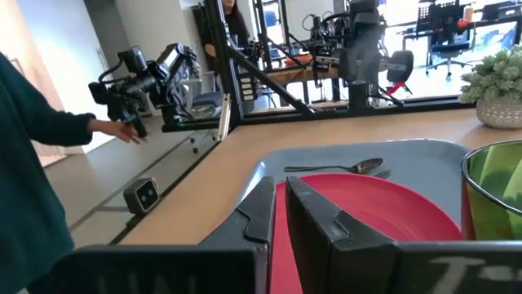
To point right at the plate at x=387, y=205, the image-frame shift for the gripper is down.
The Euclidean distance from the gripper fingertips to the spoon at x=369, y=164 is 39.7 cm.
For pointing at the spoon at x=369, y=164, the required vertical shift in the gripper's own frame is down.
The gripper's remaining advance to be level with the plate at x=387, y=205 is 19.3 cm.
